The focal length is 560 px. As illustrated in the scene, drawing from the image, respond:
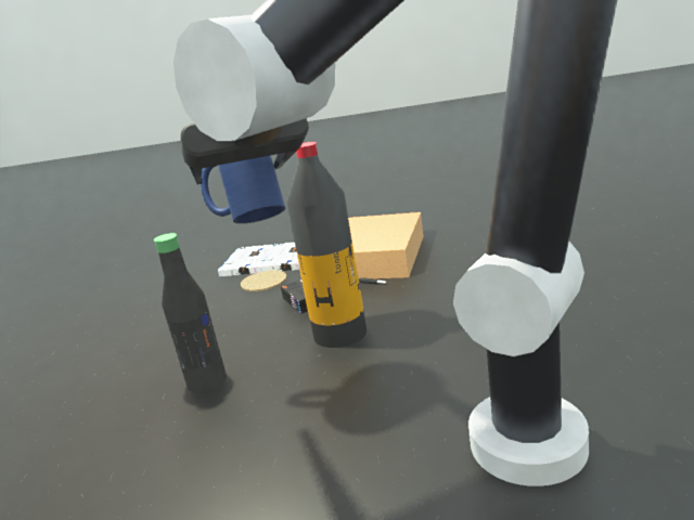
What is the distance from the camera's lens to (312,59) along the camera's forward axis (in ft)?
1.444

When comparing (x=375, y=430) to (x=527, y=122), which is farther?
(x=375, y=430)

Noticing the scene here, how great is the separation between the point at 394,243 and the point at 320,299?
11.82 inches

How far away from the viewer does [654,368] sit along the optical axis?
2.311ft

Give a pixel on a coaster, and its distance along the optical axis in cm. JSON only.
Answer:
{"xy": [262, 281], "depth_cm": 117.7}

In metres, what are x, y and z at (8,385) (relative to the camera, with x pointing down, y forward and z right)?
(0.208, 0.934, -0.563)

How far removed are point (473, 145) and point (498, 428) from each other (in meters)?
1.702

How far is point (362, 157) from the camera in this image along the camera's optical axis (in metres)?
2.266

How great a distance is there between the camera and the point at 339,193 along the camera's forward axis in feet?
2.678

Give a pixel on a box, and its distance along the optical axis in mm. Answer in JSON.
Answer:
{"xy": [386, 244], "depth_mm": 1105}

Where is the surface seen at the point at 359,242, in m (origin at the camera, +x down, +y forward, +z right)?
(-0.036, 1.142, 0.025)

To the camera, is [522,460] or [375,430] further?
[375,430]

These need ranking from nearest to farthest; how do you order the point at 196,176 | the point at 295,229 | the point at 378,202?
the point at 196,176, the point at 295,229, the point at 378,202

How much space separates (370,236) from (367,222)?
0.099m

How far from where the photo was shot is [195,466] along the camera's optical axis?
0.669 m

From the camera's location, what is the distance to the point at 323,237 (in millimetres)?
813

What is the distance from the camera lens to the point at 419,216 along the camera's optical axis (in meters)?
1.242

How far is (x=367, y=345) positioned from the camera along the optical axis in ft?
2.858

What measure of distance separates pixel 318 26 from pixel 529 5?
0.157 metres

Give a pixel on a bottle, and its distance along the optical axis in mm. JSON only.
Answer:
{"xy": [189, 320], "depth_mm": 779}
